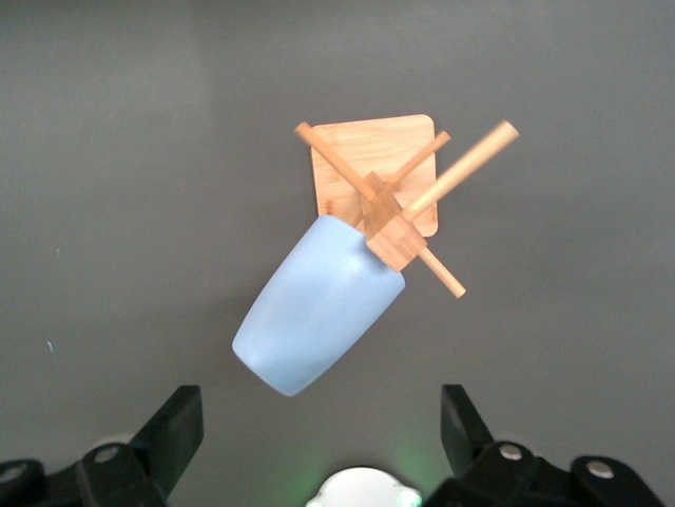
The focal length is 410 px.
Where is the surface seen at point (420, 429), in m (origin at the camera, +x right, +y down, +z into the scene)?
(0.129, 0.281, 0.656)

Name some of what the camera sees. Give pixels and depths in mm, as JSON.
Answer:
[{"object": "cup", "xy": [316, 305], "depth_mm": 244}, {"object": "rack", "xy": [394, 239], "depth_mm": 227}]

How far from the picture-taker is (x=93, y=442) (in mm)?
674

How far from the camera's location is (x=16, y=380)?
648 millimetres

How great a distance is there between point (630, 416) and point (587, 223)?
13.05 inches

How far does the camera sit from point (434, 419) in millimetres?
651

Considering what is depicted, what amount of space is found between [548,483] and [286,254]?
20.04 inches

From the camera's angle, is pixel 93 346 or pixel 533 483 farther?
pixel 93 346

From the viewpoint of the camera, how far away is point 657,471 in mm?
669

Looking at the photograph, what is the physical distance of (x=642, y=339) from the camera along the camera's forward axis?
612 mm

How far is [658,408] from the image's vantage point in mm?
641

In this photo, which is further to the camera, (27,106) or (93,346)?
(93,346)

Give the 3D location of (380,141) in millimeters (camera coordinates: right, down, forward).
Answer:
(52, -151, 540)

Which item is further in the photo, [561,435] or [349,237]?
[561,435]

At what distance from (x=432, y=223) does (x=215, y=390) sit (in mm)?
423

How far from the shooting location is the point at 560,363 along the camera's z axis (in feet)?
2.05

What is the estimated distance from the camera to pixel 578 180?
0.56 m

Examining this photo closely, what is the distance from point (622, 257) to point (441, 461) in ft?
1.39
